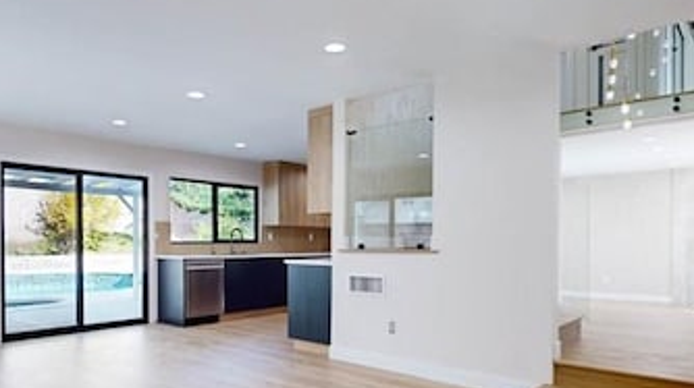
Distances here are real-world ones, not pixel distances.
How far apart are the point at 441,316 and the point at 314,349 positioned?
5.04 ft

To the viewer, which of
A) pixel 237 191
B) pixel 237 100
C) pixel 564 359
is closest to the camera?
pixel 564 359

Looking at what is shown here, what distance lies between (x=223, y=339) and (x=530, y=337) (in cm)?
346

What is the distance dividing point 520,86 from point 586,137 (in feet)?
10.1

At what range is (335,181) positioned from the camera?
5.29 meters

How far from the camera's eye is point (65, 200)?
645cm

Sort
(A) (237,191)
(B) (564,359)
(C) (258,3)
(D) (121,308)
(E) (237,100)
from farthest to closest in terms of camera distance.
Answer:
(A) (237,191) > (D) (121,308) > (E) (237,100) > (B) (564,359) > (C) (258,3)

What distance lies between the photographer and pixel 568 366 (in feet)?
12.4

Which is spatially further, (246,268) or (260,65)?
(246,268)

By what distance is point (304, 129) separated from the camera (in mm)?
6632

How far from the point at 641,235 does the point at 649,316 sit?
289 cm

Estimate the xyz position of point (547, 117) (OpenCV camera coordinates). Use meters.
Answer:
(1.39, -0.52, 4.04)

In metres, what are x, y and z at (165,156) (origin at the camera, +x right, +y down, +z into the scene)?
(-2.60, -0.52, 7.60)

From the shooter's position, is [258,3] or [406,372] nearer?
[258,3]

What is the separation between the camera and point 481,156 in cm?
433

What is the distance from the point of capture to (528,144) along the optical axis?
4.11 m

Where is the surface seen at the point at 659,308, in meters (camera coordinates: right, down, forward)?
(4.47, 1.68, 8.17)

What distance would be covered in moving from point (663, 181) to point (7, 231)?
9608 millimetres

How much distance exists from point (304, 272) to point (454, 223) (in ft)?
6.17

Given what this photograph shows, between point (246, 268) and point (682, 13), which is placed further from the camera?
point (246, 268)

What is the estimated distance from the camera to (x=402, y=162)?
498 centimetres

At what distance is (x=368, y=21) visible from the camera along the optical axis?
3.49 metres

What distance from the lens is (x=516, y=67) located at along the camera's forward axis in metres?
4.20
